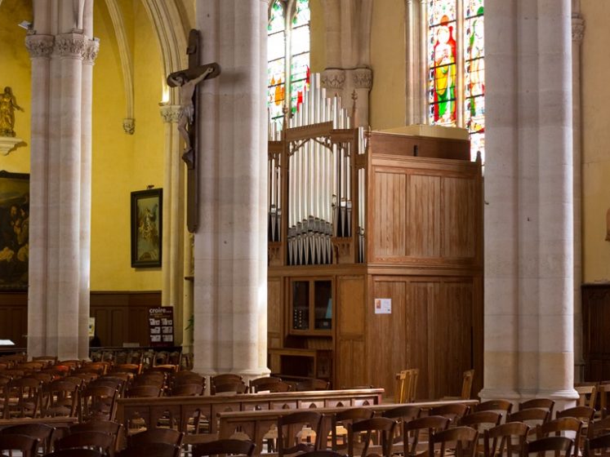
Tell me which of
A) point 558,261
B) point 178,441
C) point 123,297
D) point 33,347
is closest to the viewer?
point 178,441

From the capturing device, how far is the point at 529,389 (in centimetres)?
1242

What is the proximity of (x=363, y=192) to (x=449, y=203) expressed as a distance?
1713 mm

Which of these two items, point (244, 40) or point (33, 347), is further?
point (33, 347)

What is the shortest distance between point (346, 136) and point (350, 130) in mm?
122

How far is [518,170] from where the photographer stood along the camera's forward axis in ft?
41.6

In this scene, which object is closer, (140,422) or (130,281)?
(140,422)

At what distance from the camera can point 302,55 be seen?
31.7 metres

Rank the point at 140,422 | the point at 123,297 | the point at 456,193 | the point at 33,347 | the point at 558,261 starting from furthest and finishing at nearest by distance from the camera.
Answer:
1. the point at 123,297
2. the point at 33,347
3. the point at 456,193
4. the point at 140,422
5. the point at 558,261

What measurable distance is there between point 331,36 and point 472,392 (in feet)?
40.7

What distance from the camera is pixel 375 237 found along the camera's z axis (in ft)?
64.1

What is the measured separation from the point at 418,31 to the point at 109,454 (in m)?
21.0

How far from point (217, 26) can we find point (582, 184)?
347 inches

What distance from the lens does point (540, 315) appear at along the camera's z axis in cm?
1247

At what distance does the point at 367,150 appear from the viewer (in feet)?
64.5

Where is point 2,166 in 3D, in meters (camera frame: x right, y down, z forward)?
(-9.59, -1.95, 36.44)

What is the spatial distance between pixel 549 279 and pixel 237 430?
3757mm

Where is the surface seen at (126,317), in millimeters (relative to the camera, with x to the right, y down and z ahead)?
(-5732, 2840, 36908)

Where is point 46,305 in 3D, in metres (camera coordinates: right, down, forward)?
(-5.43, 1.63, 24.25)

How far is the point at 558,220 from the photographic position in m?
12.6

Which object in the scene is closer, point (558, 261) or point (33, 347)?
point (558, 261)

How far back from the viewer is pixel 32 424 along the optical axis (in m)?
8.71

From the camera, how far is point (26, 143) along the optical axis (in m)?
36.7
